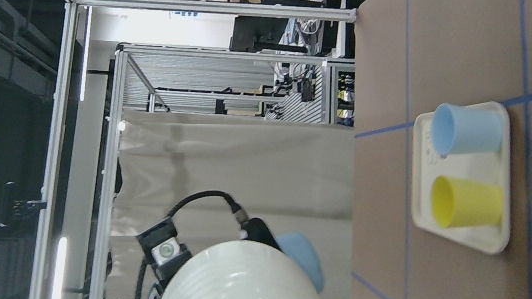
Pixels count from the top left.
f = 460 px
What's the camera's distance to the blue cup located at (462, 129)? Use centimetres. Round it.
around 66 centimetres
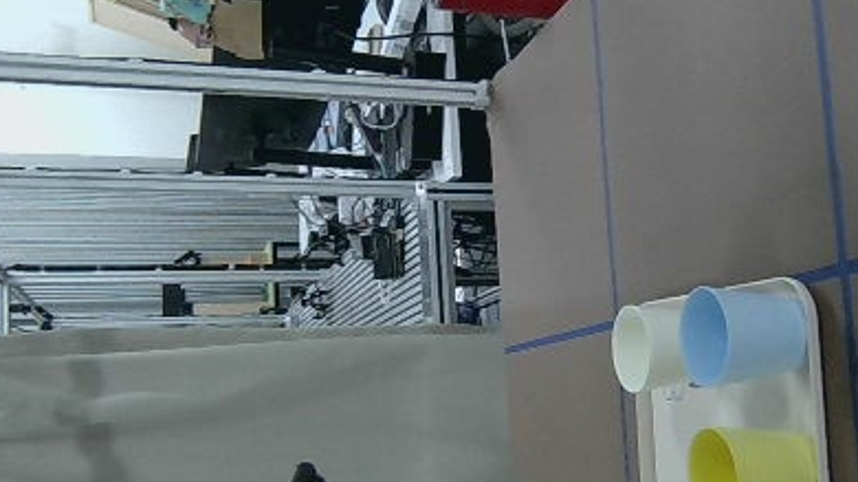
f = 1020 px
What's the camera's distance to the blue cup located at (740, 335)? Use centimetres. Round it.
around 73 centimetres
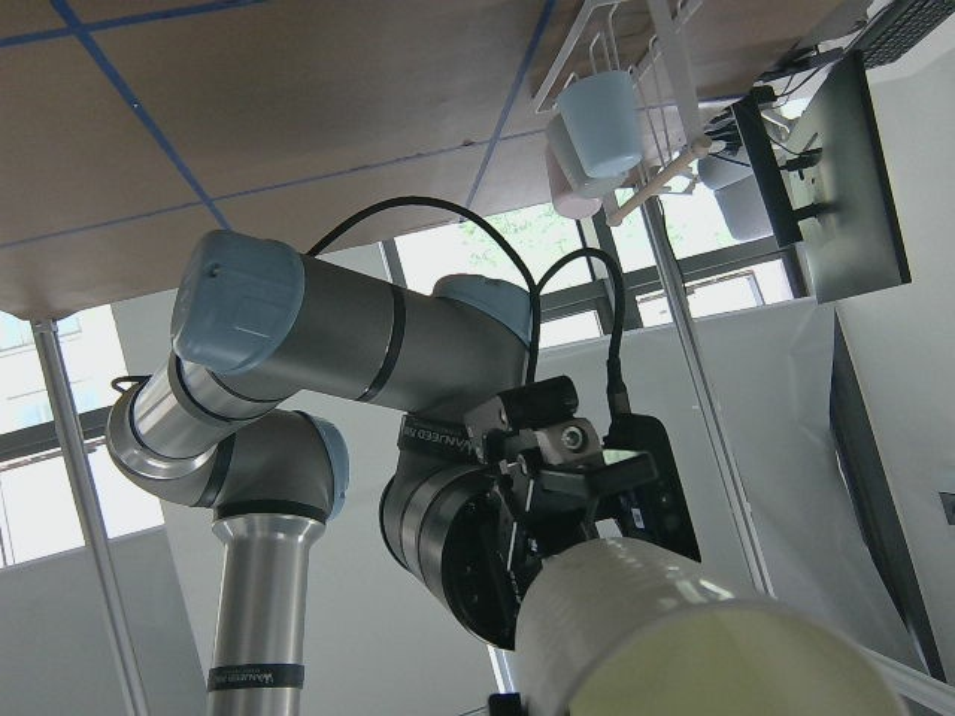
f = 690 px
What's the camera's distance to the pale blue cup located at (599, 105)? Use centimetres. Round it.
around 66 centimetres
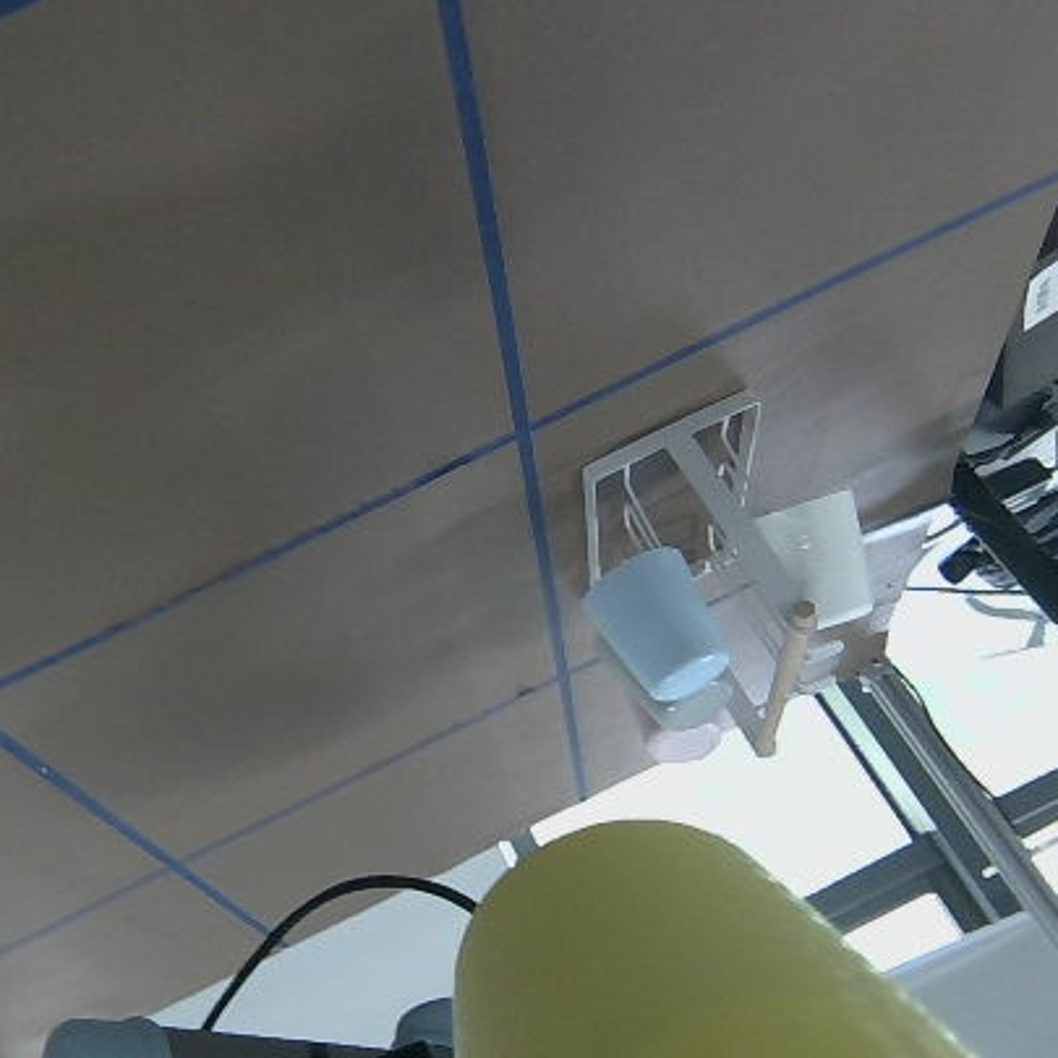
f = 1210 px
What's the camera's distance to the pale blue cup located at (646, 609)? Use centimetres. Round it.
around 80 centimetres
